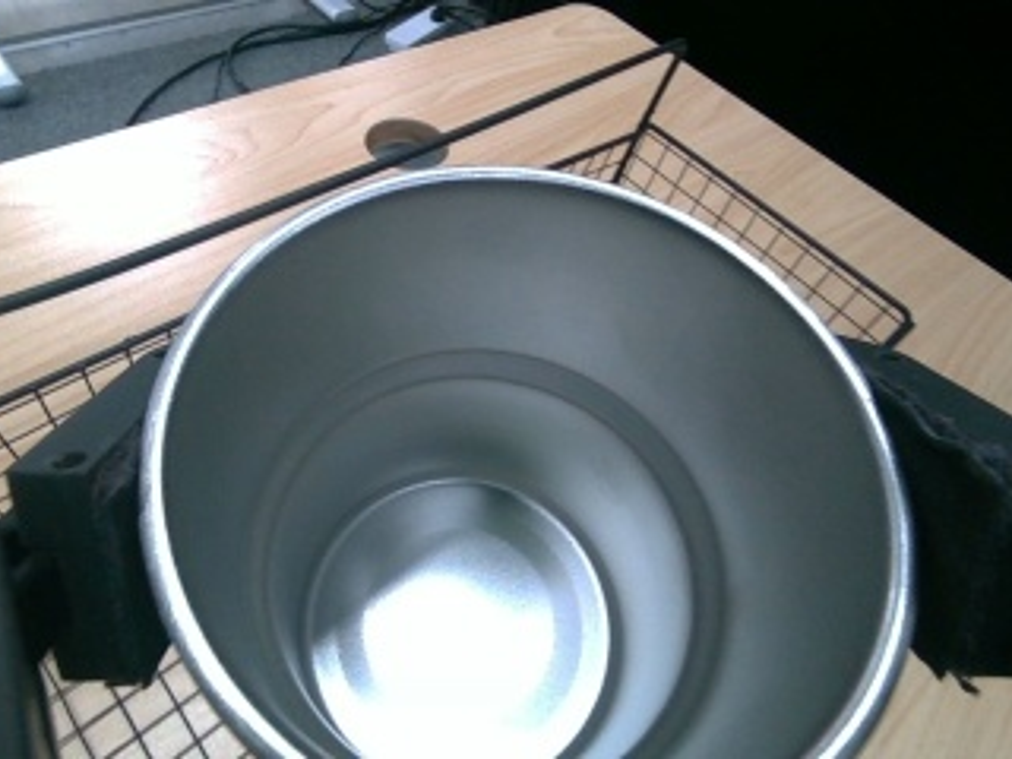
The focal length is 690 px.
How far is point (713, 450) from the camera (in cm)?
9.5
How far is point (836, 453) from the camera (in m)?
0.080
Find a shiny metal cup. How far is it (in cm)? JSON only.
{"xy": [526, 517], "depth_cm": 11.6}
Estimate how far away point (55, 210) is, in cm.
33.1
